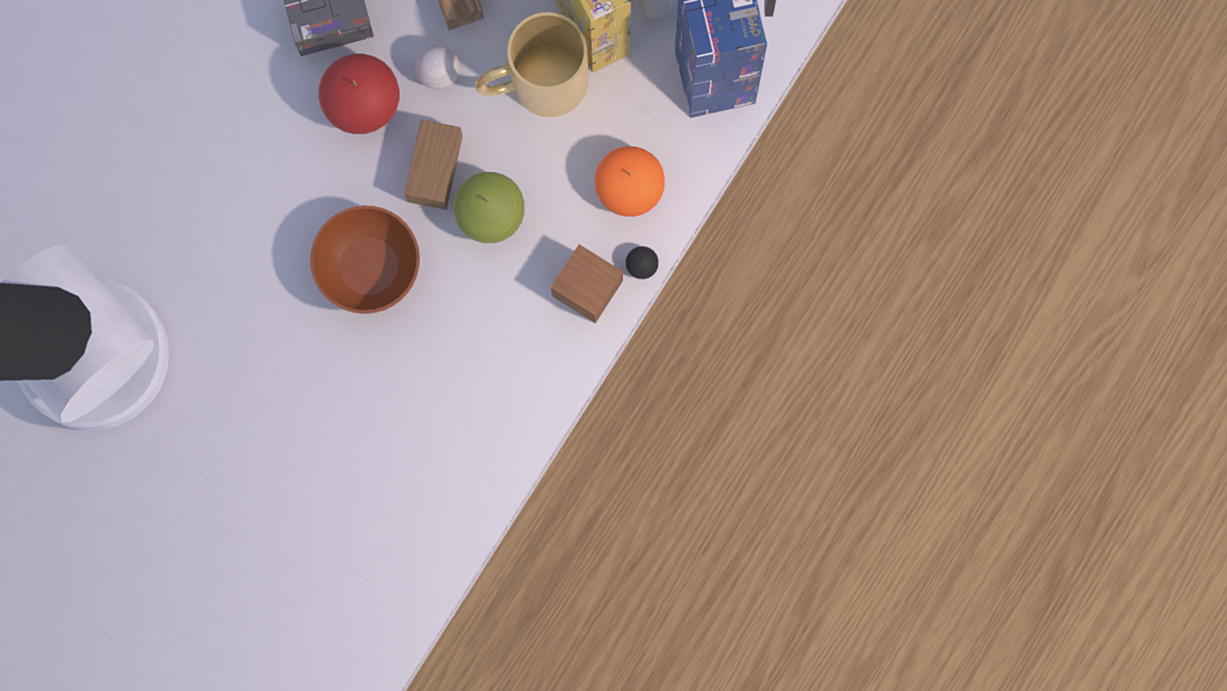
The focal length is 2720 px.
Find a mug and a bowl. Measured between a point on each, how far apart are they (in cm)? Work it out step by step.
Mug: at (543, 66), depth ≈ 264.1 cm
Bowl: at (365, 260), depth ≈ 261.3 cm
Difference across the image ≈ 25.5 cm
Depth difference = 264.1 - 261.3 = 2.8 cm
Distance = √(difference across the image² + depth difference²) = √(25.5² + 2.8²) = 25.7 cm
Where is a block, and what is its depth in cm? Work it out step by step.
Location: (587, 283)
Edges: (571, 308), (602, 258)
Apparent size = √((602 - 571)² + (308 - 258)²) = 59 px
Real size ≈ 5.6 cm
Depth = focal length · real size / apparent size = 2720 · 5.6 / 59 = 258.2 cm
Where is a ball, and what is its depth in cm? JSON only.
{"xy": [437, 67], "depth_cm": 260.2}
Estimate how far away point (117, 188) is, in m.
2.629
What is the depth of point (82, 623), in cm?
256.5
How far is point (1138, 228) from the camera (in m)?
3.319
